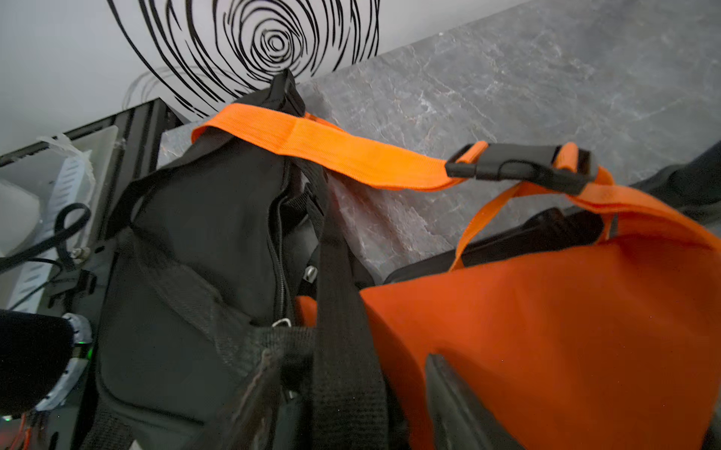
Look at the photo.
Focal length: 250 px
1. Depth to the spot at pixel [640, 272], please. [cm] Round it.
Close to 10cm.
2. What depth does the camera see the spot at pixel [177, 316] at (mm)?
Close to 173mm.
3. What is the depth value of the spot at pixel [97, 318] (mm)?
That's 211mm.
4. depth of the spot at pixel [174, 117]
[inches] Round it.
Around 15in.
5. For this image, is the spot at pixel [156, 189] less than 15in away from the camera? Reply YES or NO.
YES
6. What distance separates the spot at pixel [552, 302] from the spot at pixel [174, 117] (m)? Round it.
That's roughly 0.48m.
